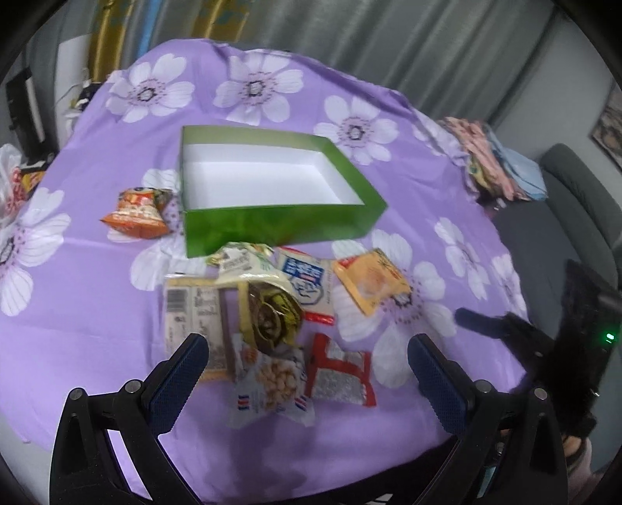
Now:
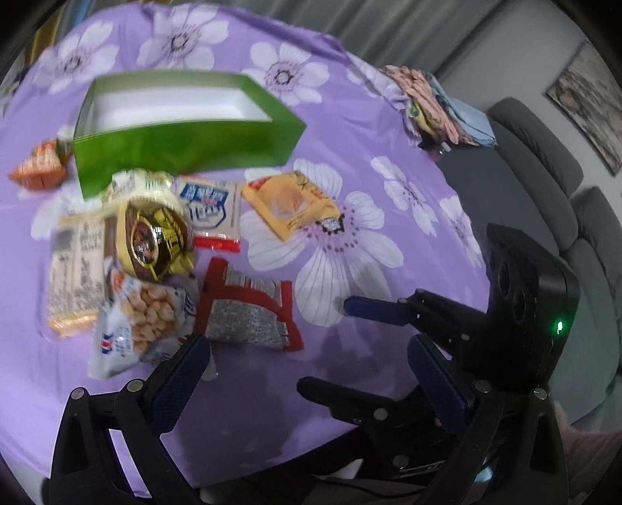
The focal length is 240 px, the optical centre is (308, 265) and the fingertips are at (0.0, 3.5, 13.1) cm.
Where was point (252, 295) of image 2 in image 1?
[347, 366]
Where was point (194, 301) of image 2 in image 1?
[305, 370]
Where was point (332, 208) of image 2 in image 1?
[405, 284]
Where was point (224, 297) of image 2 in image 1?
[326, 367]
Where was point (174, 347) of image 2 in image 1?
[292, 405]
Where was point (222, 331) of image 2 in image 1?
[324, 393]
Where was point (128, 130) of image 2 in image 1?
[238, 208]
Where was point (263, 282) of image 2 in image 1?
[354, 355]
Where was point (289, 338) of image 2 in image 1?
[367, 397]
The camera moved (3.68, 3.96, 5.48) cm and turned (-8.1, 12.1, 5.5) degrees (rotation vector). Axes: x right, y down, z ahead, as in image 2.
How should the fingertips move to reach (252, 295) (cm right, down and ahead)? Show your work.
Same point in image 1: (347, 366)
Lens distortion: too large to triangulate
Depth ≈ 15.8 cm
Right of the camera = (x − centre x) × depth / focal length = (252 − 308) × 15.8 / 240 = -3.7 cm
Down from the camera = (y − centre y) × depth / focal length = (295 − 265) × 15.8 / 240 = 2.0 cm
From the fingertips = (right, down, depth) − fingertips = (-3.7, 2.0, 15.8) − (0.0, 3.5, 13.1) = (-3.7, -1.5, 2.7) cm
Is that point where the fingertips would close? no
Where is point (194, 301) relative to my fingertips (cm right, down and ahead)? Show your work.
Same point in image 1: (305, 370)
Lens distortion: too large to triangulate
Depth ≈ 13.9 cm
Right of the camera ≈ -7.3 cm
Down from the camera ≈ 2.3 cm
From the fingertips = (right, down, depth) − fingertips = (-7.3, 2.3, 13.9) − (0.0, 3.5, 13.1) = (-7.3, -1.2, 0.8) cm
Is that point where the fingertips would close? no
